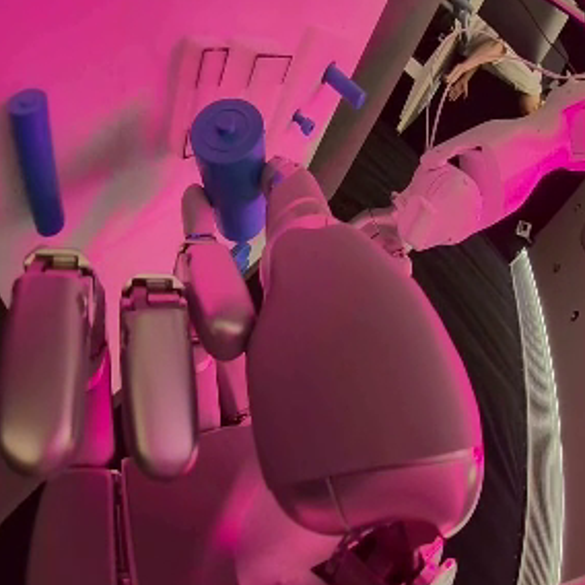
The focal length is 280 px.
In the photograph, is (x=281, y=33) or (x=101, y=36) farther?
(x=281, y=33)

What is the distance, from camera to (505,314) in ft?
6.465

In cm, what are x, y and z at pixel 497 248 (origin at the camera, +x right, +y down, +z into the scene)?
(222.9, -33.1, 255.5)

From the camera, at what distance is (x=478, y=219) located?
0.321m

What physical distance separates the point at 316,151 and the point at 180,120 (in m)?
0.307

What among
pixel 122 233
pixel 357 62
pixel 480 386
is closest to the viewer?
pixel 122 233

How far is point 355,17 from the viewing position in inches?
8.30

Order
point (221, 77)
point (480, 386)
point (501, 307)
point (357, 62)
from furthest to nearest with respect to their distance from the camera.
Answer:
1. point (501, 307)
2. point (480, 386)
3. point (357, 62)
4. point (221, 77)

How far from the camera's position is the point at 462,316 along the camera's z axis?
1.608 meters

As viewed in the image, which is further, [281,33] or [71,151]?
[281,33]

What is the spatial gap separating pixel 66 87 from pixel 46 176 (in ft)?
0.092

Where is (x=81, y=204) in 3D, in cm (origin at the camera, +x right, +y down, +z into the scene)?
(-10.3, -3.3, 10.8)

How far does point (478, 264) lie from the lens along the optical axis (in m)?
2.076

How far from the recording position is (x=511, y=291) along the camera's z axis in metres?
2.270

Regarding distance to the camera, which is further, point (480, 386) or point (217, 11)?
point (480, 386)

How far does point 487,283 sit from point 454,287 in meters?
0.624

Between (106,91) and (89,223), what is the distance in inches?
2.39

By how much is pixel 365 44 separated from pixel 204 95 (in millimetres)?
253

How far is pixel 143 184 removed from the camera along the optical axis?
0.139m

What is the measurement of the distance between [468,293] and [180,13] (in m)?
2.132

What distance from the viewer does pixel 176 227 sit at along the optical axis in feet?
0.636

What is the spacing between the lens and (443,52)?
1172 mm

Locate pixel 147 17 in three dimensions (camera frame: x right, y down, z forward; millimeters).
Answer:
(-56, -87, 78)
